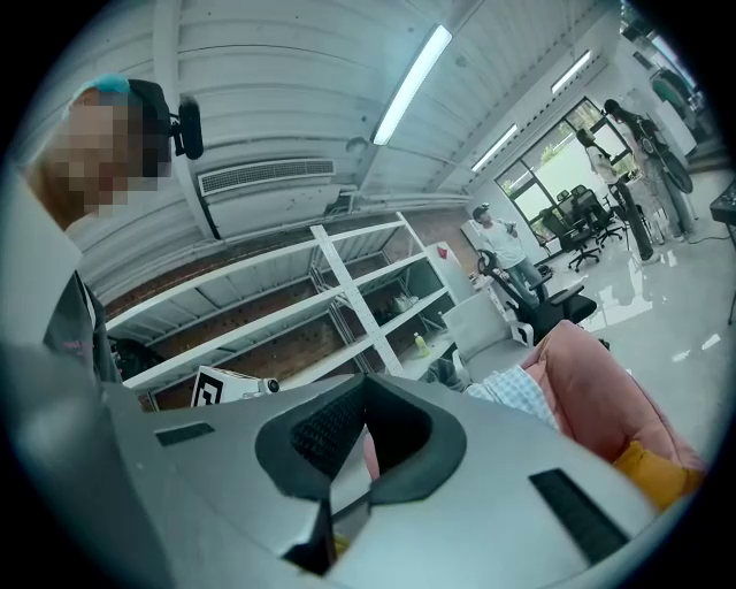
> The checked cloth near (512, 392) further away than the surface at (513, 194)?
No
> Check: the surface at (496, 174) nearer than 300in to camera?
Yes
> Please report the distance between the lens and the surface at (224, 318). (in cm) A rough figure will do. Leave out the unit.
141
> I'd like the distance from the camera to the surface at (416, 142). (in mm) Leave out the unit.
2074
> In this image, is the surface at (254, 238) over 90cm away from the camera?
Yes
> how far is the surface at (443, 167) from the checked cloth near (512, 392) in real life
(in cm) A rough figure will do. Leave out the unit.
403
